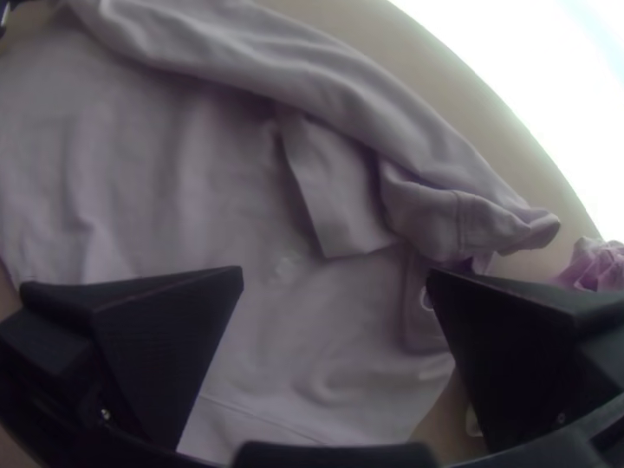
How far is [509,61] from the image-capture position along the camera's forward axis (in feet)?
1.095

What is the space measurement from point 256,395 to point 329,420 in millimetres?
52

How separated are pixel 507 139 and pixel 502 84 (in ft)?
0.337

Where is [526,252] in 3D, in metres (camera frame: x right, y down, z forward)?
(0.211, 0.025, 0.240)

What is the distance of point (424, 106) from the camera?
19.2 cm

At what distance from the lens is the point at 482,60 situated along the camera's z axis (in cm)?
30.5

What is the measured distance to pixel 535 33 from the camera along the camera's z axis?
0.948ft

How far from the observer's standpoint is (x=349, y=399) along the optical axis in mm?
182

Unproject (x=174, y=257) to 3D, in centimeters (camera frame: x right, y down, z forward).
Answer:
(-9.0, 1.7, 18.1)

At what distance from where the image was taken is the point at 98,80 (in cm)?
19.1

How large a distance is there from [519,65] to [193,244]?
1.712ft

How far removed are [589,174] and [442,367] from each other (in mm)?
414

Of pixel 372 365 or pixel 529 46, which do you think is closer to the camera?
pixel 372 365

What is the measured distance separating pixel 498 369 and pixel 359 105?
17.3 cm

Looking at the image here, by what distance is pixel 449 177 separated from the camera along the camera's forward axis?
0.599 feet

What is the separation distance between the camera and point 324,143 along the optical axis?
195 mm

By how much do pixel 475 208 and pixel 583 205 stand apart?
29.8cm

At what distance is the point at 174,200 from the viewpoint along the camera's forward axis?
0.617 ft

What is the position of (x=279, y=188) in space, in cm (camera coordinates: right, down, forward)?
(-2.3, -3.1, 20.3)

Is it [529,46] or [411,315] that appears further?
[529,46]
